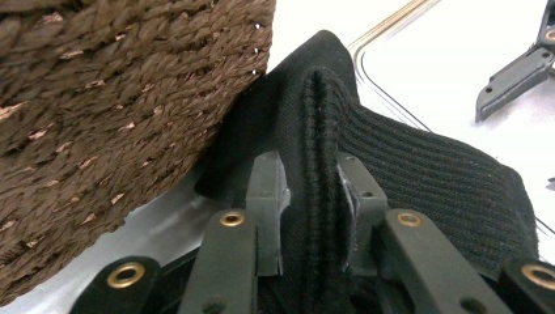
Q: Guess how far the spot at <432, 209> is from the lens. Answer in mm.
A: 111 mm.
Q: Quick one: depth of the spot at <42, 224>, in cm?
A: 8.8 cm.
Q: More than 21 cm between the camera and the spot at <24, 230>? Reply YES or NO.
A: NO.
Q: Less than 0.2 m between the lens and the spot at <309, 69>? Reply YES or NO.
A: YES.
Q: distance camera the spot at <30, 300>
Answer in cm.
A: 10.6 cm.
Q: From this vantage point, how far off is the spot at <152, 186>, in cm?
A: 11.5 cm.
